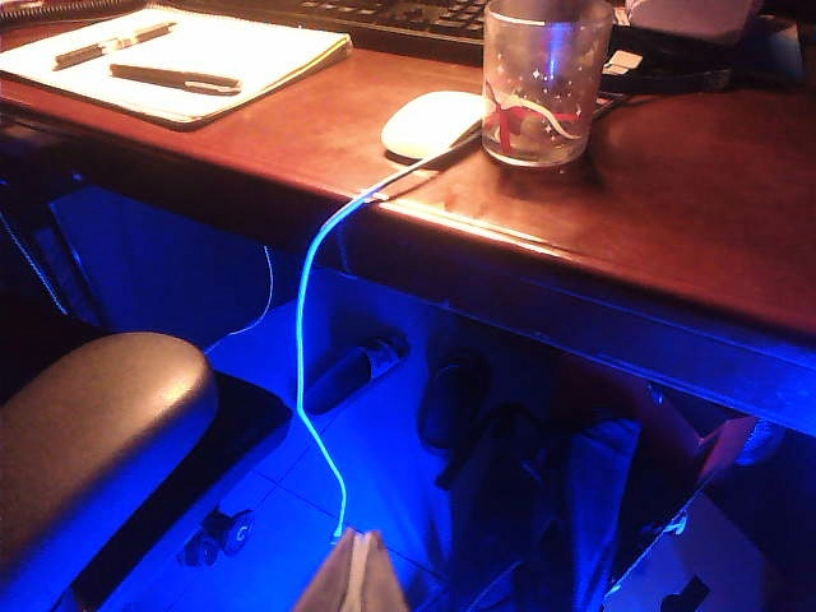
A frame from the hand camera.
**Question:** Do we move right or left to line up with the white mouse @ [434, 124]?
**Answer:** Right, no doubt.

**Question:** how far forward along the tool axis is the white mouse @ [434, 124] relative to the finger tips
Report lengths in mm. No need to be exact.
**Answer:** 369 mm more.

